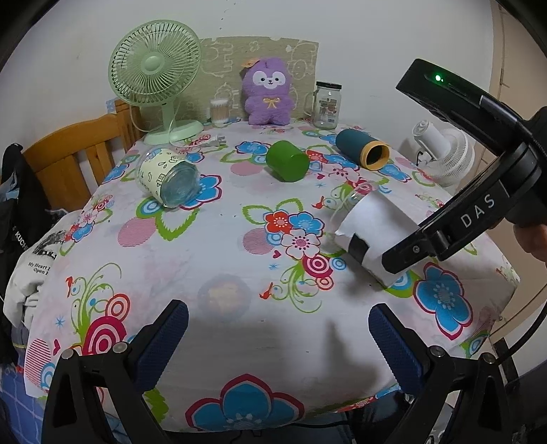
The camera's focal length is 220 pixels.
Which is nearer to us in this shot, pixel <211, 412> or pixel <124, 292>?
pixel <211, 412>
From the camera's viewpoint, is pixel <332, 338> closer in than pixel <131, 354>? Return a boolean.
false
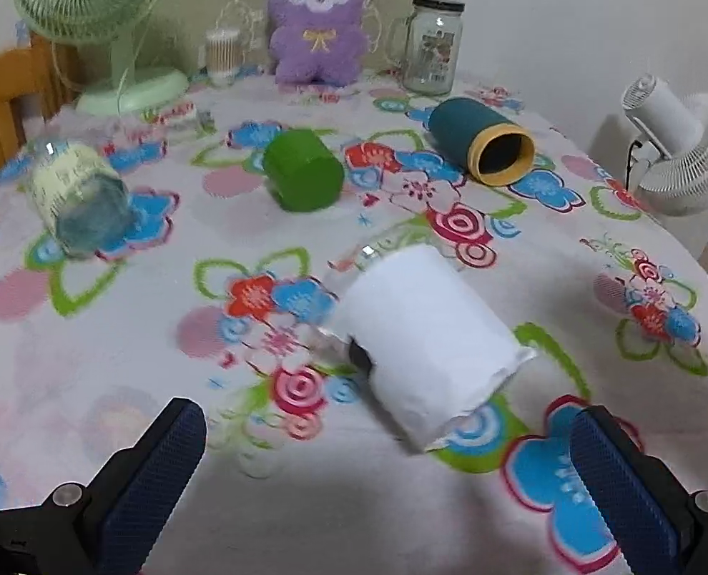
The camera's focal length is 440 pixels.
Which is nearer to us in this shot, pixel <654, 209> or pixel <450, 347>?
pixel <450, 347>
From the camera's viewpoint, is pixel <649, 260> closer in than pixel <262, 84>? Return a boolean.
true
